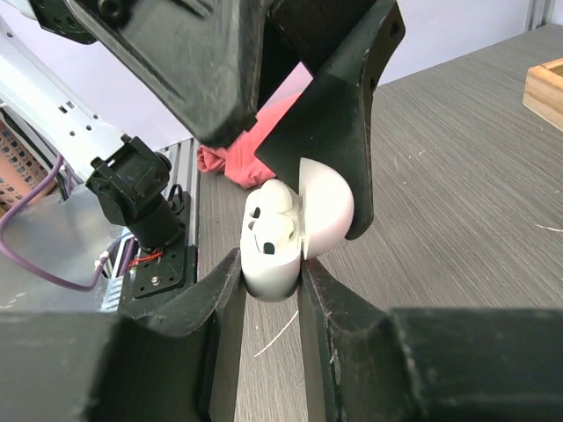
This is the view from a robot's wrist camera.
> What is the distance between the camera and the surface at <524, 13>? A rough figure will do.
Looks like 67 cm.
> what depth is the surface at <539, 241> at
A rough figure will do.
32 cm.
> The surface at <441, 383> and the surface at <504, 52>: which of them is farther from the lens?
The surface at <504, 52> is the more distant one.
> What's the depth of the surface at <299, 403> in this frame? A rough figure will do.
28 cm from the camera.
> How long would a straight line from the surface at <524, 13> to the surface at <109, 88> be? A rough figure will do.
Estimated: 82 cm.
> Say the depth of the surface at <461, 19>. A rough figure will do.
Around 66 cm.
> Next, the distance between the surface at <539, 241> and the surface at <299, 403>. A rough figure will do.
That's roughly 27 cm.
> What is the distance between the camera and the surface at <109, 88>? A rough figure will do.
65 cm.
